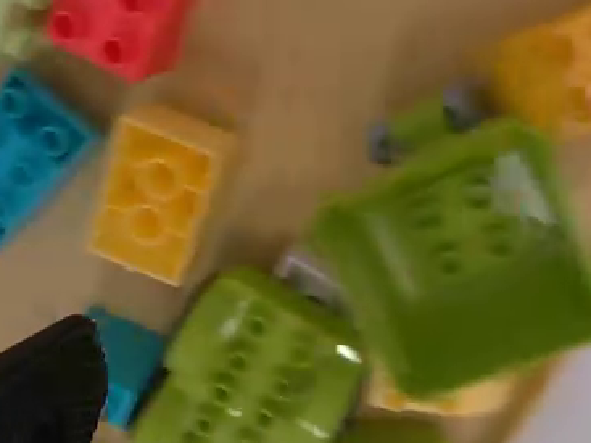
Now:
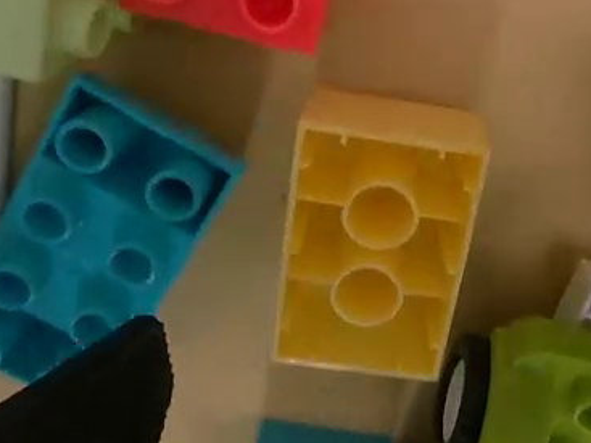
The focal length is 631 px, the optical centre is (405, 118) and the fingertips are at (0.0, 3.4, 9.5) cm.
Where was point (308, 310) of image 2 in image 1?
[114, 226]
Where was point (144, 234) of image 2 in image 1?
[32, 159]
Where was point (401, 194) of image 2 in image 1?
[170, 170]
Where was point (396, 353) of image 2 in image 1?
[156, 264]
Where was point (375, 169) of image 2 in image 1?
[159, 152]
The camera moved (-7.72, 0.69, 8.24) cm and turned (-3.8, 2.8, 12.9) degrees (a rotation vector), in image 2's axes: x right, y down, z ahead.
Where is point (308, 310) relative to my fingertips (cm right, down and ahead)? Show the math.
Match in image 1: (114, 226)
Lens distortion: small
Corrected for the turn = (114, 226) rotated by (3.8, -2.8, -12.9) degrees = (107, 252)
Disparity in x = 107 - 308 = -201 px
Pixels from centre = 107 - 405 = -298 px
Depth = (focal length · move right - pixels from centre · move ahead) / disparity = (631 · (-7.72) - (-298) · 8.24) / (-201) = (-4871.32 - (-2455.52)) / (-201) = -2415.8 / (-201) = 12.0 cm
Right of the camera = (x - centre x) · depth / focal length = (308 - 405) · 12.0 / 631 = -1.8 cm
Down from the camera = (y - centre y) · depth / focal length = (310 - 118) · 12.0 / 631 = 3.7 cm
From the fingertips = (right, down, depth) - fingertips = (-1.8, 3.7, 12.0) - (0.0, 3.4, 9.5) = (-1.8, 0.3, 2.5) cm
Would closing now pinch that exact spot? no
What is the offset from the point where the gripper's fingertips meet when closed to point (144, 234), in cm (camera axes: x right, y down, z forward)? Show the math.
Match in image 1: (32, 159)
Lens distortion: small
Corrected for the turn = (32, 159) rotated by (3.8, -2.8, -12.9) degrees = (7, 206)
Disparity in x = 7 - 144 = -137 px
Pixels from centre = 7 - 405 = -398 px
Depth = (focal length · move right - pixels from centre · move ahead) / disparity = (631 · (-7.72) - (-398) · 8.24) / (-137) = (-4871.32 - (-3279.52)) / (-137) = -1591.8 / (-137) = 11.6 cm
Right of the camera = (x - centre x) · depth / focal length = (144 - 405) · 11.6 / 631 = -4.8 cm
Down from the camera = (y - centre y) · depth / focal length = (234 - 118) · 11.6 / 631 = 2.1 cm
From the fingertips = (right, down, depth) - fingertips = (-4.8, 2.1, 11.6) - (0.0, 3.4, 9.5) = (-4.8, -1.3, 2.1) cm
Would closing now pinch that exact spot? no
